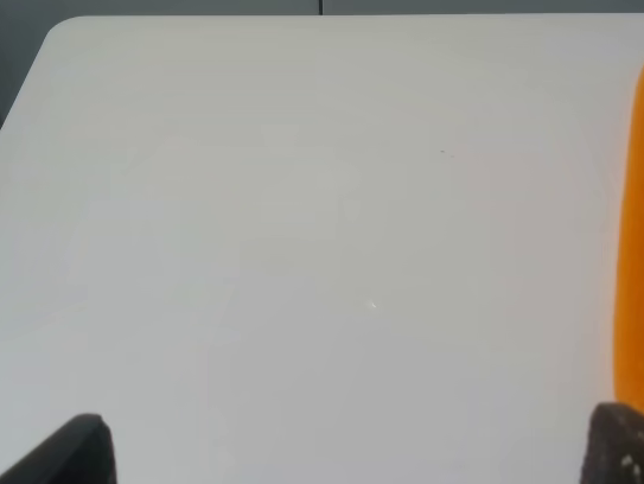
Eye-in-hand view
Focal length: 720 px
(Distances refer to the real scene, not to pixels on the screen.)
Euclidean distance point (620, 272) to point (285, 271) - 8.4 inches
point (610, 122) → point (469, 357) length - 9.7 inches
distance camera to point (553, 332) - 17.0 inches
point (610, 122) z-depth - 21.9 inches
